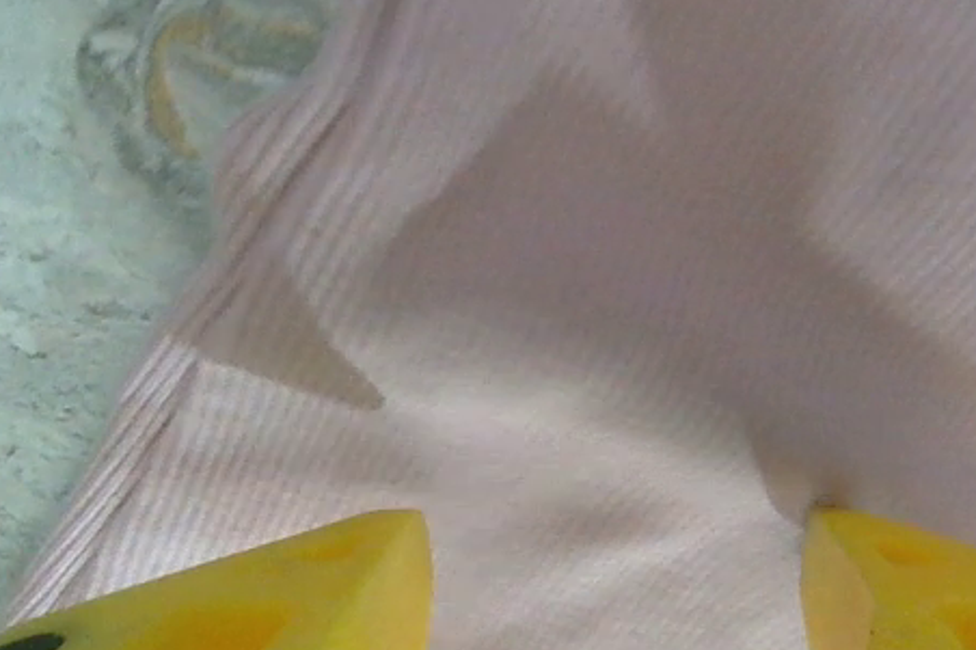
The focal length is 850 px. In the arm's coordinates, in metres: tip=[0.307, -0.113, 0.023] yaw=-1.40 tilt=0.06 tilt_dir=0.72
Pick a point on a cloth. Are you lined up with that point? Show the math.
Cloth: at (778, 134)
Spot straight below the gripper: (619, 494)
Gap right in the picture ~ 0.016 m
Gap up in the picture ~ 0.046 m
Picture right, in the arm's axes = (cos(yaw), sin(yaw)) = (cos(-1.40), sin(-1.40)) = (0.170, -0.985)
Picture up, in the arm's axes = (-sin(yaw), cos(yaw)) = (0.985, 0.170)
Move = gap right * picture right + gap up * picture up = 0.016 * (0.170, -0.985) + 0.046 * (0.985, 0.170) = (0.048, -0.008) m
Target = tip + move = (0.307, -0.113) + (0.048, -0.008) = (0.355, -0.121) m
Length of the move = sqrt(0.048**2 + (-0.008)**2) = 0.049 m
Lined up (within 0.02 m)? 0.049 >= 0.02, so no
